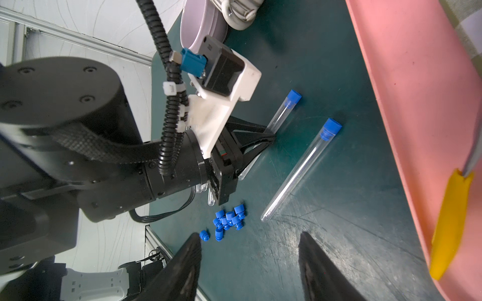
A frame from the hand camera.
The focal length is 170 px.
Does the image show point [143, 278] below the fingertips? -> Yes
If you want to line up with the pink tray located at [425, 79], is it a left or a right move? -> Right
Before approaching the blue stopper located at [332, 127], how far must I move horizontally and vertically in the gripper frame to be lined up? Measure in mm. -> Right: 89 millimeters, up: 25 millimeters
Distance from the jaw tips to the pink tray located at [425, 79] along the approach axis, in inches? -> 3.2 inches
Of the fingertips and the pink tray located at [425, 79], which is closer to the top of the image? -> The pink tray located at [425, 79]
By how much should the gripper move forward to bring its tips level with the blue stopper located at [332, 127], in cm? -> 10.7 centimeters
